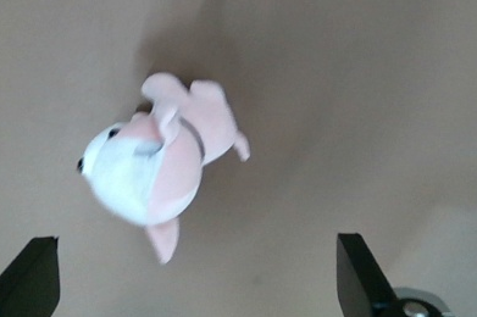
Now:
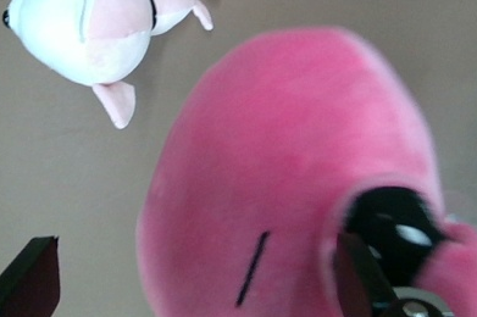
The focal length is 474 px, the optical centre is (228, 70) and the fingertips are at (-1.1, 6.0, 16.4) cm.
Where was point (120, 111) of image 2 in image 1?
[166, 247]
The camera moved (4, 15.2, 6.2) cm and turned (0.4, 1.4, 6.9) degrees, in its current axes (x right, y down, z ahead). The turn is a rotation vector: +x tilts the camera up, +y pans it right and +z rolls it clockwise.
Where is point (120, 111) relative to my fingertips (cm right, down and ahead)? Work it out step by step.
Same point in image 1: (166, 247)
Lens distortion: small
Corrected for the turn = (166, 247) rotated by (-0.4, -1.4, -6.9) degrees = (176, 258)
Shift in y = 258 - 111 = 147 px
Pixels from centre = 258 - 70 = 188 px
Depth = (focal length × move down - pixels from centre × move ahead) / shift = (474 × 15.2 - 188 × 6.2) / 147 = (7204.8 - 1165.6) / 147 = 6039.2 / 147 = 41.1 cm
Right of the camera = (x - centre x) × depth / focal length = (120 - 228) × 41.1 / 474 = -9.4 cm
Down from the camera = (y - centre y) × depth / focal length = (111 - 70) × 41.1 / 474 = 3.6 cm
Offset = (right, down, depth) - fingertips = (-9.4, 3.6, 41.1) - (-1.1, 6.0, 16.4) = (-8.3, -2.4, 24.7) cm
Between the fingers? no
